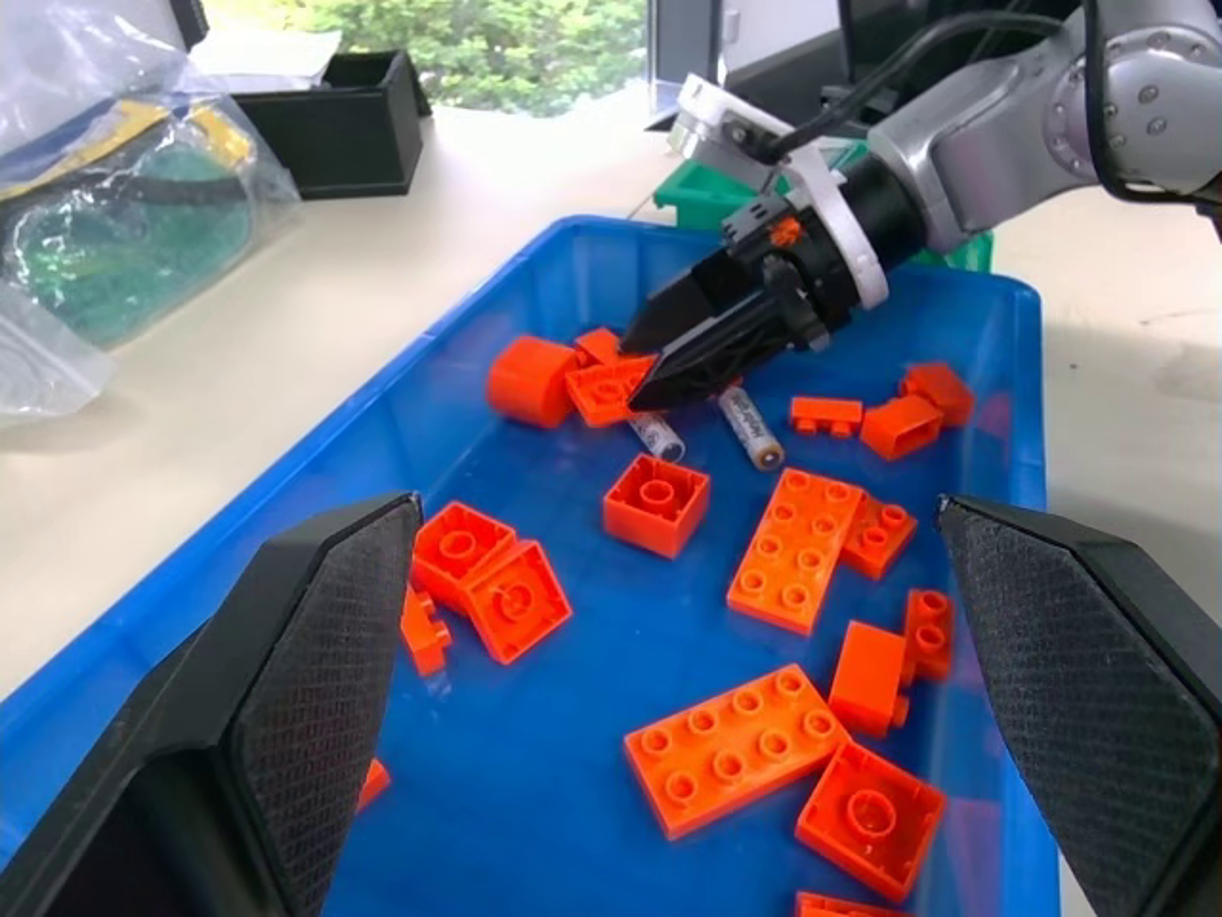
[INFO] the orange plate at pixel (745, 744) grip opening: 3.0 centimetres
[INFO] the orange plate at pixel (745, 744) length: 5.8 centimetres
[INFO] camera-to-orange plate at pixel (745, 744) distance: 21.2 centimetres
